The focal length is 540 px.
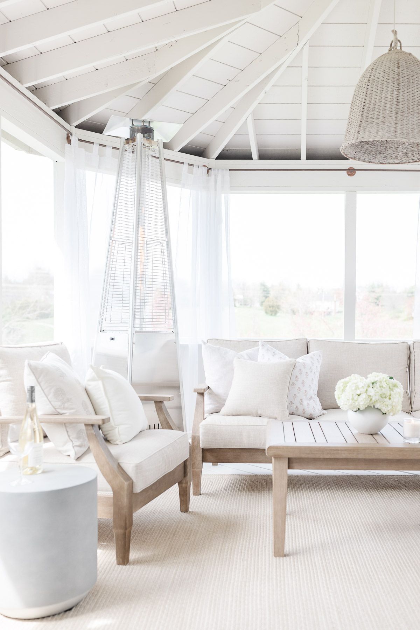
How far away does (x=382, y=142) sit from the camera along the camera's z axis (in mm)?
2949

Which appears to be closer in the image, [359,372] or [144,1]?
[144,1]

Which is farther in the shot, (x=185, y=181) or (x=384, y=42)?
(x=185, y=181)

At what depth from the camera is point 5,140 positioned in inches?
147

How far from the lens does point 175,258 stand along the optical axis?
4961 millimetres

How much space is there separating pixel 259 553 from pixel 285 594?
0.37m

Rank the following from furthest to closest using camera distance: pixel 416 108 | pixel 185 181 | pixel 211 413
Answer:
pixel 185 181
pixel 211 413
pixel 416 108

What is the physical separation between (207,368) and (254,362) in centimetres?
41

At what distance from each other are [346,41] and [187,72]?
3.86ft

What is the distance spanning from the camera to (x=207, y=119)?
14.8ft

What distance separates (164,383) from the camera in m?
4.07

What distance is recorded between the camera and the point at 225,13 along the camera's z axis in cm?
316

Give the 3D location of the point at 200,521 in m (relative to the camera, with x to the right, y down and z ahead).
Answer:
(-0.05, 1.10, 2.87)

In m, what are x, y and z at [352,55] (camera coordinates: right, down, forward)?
(1.06, -1.94, 4.04)

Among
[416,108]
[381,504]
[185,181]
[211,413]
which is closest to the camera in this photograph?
[416,108]

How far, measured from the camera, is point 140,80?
371cm

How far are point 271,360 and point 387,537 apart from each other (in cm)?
144

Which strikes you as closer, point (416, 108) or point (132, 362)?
point (416, 108)

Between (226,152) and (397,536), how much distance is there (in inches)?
154

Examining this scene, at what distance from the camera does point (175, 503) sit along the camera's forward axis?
315cm

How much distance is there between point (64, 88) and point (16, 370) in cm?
217

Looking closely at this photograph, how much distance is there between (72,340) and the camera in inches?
157

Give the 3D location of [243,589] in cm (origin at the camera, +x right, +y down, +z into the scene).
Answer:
(13, 109, 216)
